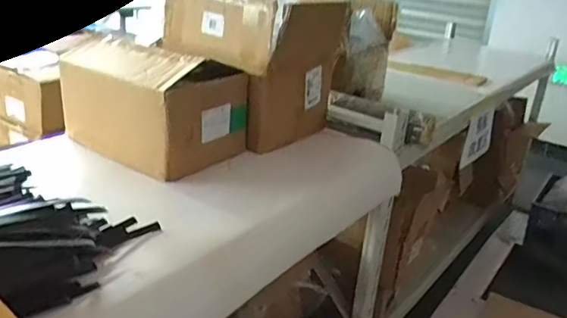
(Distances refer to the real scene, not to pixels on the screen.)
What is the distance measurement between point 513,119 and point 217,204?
1.67 m

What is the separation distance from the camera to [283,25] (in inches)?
43.73

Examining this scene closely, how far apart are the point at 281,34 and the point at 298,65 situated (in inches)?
4.38

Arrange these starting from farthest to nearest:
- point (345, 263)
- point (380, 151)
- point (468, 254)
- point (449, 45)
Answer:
point (449, 45)
point (468, 254)
point (345, 263)
point (380, 151)

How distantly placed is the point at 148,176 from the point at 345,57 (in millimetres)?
631

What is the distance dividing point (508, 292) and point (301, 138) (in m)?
1.22

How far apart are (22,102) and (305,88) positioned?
1.05m

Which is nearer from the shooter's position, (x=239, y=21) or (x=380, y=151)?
(x=239, y=21)

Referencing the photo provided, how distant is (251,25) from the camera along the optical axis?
1.16m

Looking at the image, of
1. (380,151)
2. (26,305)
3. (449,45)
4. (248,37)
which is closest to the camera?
(26,305)

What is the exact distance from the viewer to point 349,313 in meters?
1.59

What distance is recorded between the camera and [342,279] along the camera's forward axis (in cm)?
157.7

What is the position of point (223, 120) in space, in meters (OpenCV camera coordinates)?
(-0.129, -0.083, 1.141)

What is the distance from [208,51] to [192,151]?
0.31m

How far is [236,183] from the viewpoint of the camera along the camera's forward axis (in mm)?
1195

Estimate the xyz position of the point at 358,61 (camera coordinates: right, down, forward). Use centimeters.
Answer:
(21.6, -27.9, 151.1)

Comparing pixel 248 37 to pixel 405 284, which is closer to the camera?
pixel 248 37

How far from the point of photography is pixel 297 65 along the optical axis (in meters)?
1.22

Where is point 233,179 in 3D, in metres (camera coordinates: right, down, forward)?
(-0.112, 0.045, 1.185)

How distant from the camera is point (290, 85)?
1239mm

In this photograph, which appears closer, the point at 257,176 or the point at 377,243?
the point at 257,176

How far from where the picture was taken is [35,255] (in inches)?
26.42

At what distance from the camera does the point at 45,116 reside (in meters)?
1.77
